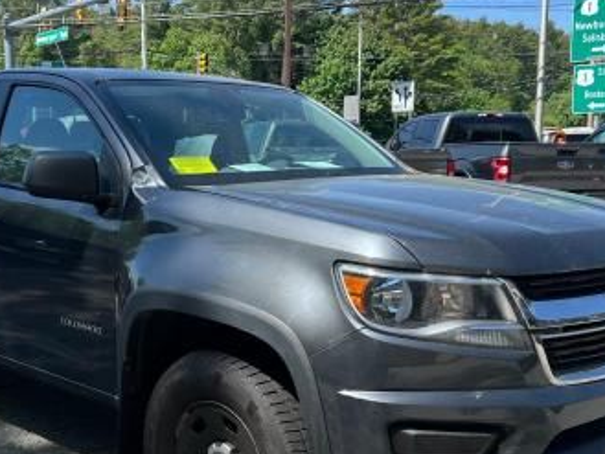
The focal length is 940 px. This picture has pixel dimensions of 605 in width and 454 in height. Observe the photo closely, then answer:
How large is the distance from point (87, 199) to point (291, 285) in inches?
44.1

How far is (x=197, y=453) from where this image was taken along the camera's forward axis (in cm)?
334

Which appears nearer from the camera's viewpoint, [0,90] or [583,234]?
[583,234]

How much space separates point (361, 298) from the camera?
2.82m

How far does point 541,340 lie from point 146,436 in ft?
4.94

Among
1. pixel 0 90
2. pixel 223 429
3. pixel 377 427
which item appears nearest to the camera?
pixel 377 427

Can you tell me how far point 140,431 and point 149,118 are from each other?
1289 millimetres

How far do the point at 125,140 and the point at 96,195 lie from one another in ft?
0.91

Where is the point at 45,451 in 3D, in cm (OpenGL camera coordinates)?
(-133, -115, -473)

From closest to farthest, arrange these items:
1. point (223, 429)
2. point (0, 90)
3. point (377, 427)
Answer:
1. point (377, 427)
2. point (223, 429)
3. point (0, 90)

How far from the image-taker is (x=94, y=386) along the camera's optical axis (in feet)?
12.4

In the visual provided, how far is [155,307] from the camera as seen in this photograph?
3309mm

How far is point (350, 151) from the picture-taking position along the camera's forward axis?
4562 millimetres

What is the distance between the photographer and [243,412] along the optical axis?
307 centimetres

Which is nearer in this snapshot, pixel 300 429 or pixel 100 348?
pixel 300 429

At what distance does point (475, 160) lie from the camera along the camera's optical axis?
1387 cm

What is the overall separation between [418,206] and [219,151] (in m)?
1.04

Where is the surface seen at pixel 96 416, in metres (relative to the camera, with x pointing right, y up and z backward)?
(-1.19, -1.09, -5.33)

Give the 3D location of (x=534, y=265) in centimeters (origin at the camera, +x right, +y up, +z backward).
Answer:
(70, -12, -290)

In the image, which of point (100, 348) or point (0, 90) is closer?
point (100, 348)

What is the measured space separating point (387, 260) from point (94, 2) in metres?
25.9

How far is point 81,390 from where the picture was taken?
3863 mm

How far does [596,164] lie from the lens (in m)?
13.7
